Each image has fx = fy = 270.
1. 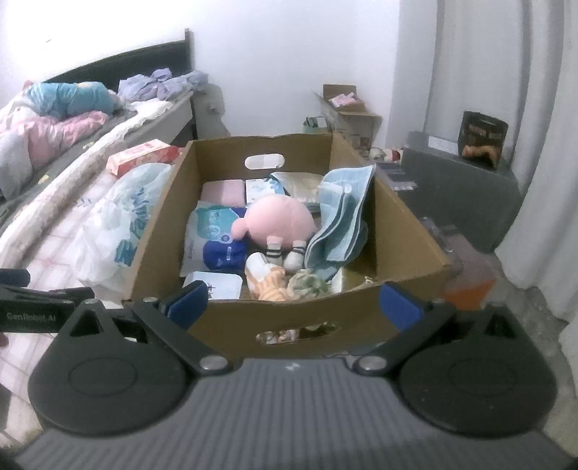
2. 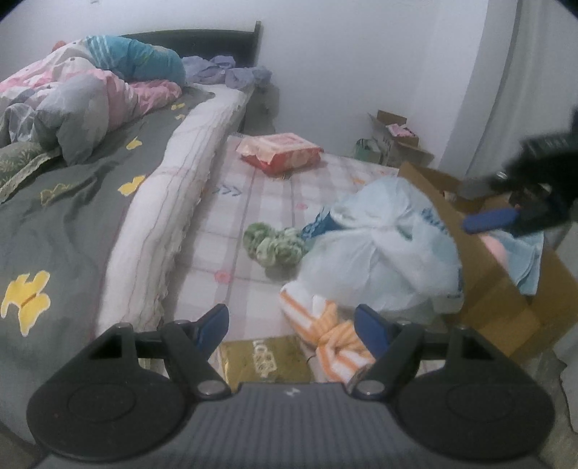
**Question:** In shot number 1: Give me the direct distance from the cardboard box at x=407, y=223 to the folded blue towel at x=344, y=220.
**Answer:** 3.7 inches

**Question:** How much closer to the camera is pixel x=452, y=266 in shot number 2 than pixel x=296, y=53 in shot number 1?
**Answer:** 57.7 inches

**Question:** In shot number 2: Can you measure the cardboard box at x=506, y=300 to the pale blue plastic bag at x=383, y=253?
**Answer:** 6.3 inches

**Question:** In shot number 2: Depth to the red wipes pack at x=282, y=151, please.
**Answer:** 21.2 inches

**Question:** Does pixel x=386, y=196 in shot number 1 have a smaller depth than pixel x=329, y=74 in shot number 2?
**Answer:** Yes

